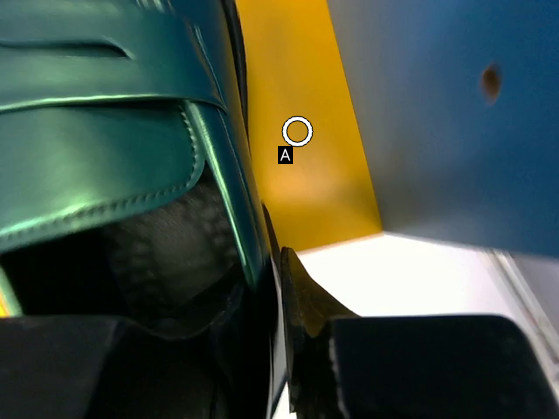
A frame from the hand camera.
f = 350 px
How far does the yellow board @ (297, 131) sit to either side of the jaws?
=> Right by 1.5 cm
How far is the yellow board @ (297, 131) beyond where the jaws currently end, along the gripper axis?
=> 8.3 cm
